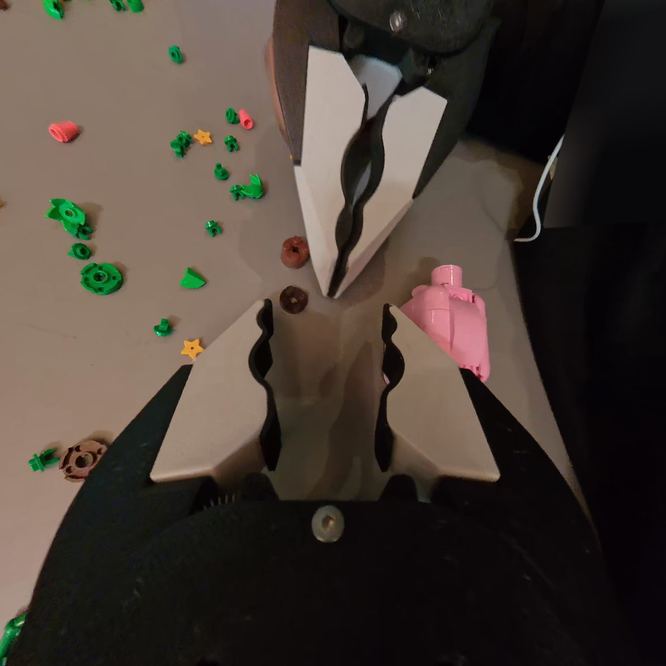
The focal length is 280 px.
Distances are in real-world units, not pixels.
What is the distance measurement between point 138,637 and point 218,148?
21.8 centimetres

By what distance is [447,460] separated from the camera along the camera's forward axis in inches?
2.54

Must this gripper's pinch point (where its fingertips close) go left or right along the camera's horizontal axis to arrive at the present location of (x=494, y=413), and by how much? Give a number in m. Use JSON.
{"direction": "right", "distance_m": 0.044}

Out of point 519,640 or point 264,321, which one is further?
point 264,321

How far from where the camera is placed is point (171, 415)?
7.5 centimetres

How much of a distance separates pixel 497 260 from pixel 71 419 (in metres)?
0.280

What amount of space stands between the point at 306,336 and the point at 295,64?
11.9 cm

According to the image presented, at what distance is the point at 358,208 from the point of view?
137mm

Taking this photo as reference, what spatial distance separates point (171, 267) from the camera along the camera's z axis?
150 millimetres

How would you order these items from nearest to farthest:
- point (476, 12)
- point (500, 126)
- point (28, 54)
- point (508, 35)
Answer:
point (476, 12) < point (28, 54) < point (508, 35) < point (500, 126)

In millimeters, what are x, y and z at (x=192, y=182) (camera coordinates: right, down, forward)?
(-84, -90, 167)

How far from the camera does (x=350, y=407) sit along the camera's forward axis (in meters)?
0.156

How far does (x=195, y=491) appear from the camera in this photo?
0.058 m

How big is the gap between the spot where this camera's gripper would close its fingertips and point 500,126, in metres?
0.243

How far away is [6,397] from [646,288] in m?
0.316

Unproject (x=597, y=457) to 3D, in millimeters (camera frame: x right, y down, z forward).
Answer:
(166, 78, 176)

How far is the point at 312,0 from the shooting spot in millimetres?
103

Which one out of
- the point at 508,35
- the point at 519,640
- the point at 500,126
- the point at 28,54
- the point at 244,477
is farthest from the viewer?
the point at 500,126

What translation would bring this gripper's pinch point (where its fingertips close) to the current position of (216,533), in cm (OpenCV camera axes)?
(-2.0, 4.9, -10.4)

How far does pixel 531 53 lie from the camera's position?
0.204m

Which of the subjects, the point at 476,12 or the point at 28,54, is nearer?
the point at 476,12

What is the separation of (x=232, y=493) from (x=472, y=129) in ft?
1.085

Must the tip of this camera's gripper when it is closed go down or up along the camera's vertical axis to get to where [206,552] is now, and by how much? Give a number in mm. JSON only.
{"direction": "down", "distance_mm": 51}

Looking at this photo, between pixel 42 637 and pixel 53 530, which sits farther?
pixel 53 530

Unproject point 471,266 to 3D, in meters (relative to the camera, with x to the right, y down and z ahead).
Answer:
(0.106, -0.050, 0.213)

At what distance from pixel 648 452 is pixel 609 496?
41mm

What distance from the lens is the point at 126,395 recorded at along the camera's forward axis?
5.06 inches
